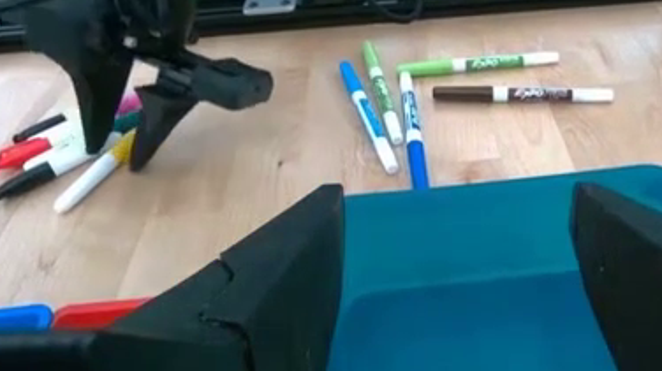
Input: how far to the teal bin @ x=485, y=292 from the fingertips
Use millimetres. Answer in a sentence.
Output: The gap is 216mm.
